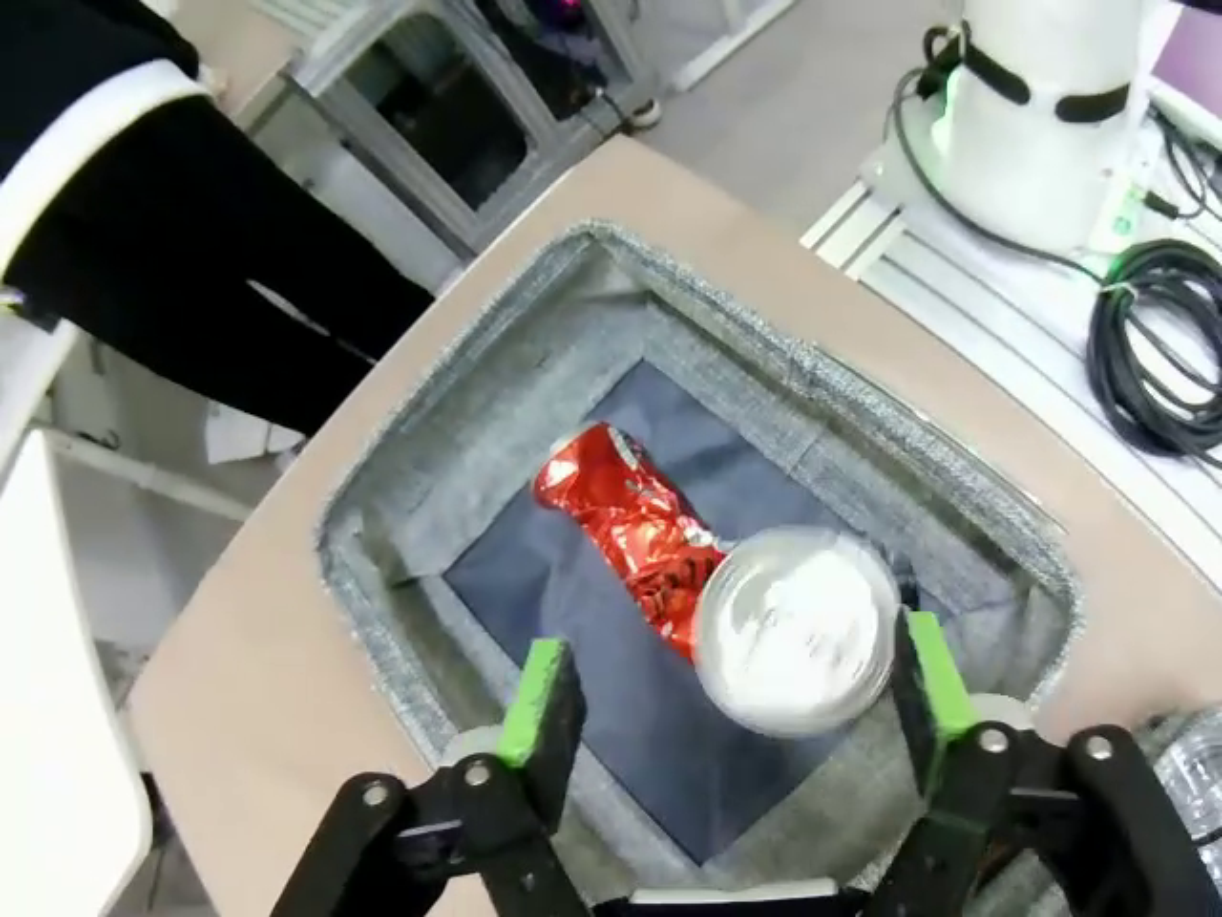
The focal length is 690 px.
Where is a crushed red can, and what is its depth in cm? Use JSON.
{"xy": [600, 478], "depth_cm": 30.6}
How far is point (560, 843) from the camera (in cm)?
26.8
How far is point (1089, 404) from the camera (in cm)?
39.9
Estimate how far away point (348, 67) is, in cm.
106.6
